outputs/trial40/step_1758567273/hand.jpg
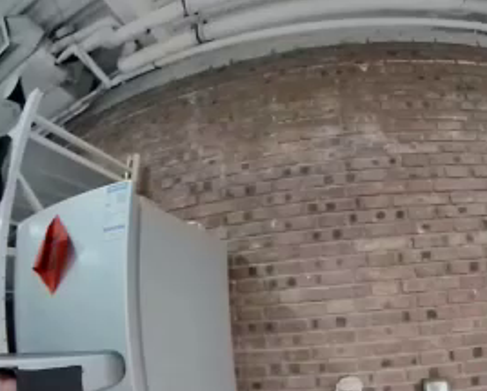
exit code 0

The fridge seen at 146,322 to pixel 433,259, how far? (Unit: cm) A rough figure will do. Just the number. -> 97
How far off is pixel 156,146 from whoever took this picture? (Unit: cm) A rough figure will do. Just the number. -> 157
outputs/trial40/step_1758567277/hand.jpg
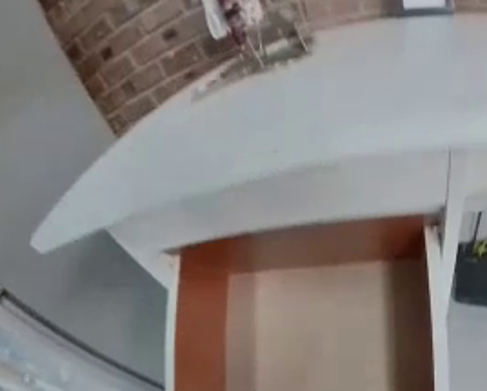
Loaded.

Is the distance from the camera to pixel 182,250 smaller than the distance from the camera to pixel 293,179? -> No
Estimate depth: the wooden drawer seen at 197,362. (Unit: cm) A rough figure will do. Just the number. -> 30
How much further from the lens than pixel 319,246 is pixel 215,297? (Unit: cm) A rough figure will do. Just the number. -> 8
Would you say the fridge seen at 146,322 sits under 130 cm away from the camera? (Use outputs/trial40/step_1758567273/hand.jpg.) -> Yes
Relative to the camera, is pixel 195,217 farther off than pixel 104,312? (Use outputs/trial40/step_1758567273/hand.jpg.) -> Yes
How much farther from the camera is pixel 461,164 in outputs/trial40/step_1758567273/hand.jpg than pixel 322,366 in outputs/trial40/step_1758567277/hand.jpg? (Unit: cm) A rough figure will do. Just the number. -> 67
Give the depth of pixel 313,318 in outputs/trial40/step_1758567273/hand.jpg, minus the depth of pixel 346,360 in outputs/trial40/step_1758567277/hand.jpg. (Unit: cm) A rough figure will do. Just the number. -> 68
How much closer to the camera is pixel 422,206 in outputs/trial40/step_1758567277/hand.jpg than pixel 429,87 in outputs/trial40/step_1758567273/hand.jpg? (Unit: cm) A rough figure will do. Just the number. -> 96
